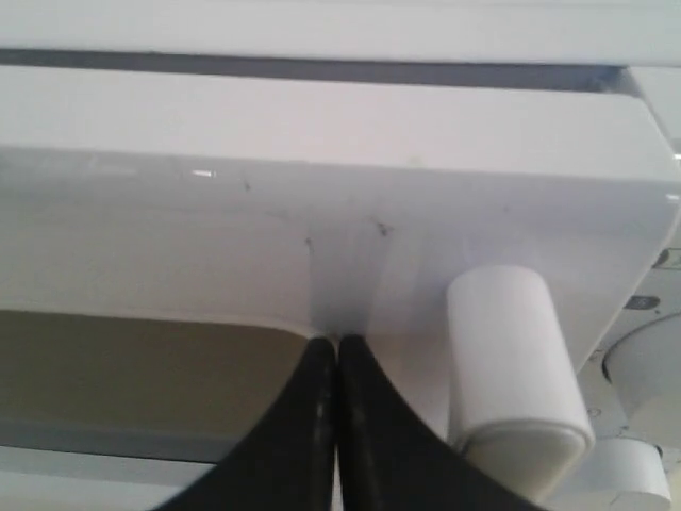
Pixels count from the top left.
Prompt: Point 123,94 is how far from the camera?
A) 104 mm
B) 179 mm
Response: A

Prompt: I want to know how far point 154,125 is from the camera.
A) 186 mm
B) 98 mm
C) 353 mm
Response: B

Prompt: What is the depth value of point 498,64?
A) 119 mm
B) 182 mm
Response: A

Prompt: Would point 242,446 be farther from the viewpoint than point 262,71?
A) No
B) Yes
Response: A

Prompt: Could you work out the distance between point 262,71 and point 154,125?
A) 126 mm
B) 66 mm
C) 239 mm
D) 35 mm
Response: D

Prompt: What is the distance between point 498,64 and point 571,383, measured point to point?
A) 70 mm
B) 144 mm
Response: A

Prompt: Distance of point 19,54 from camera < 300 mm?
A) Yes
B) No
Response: A

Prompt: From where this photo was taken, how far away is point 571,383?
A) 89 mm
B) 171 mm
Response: A

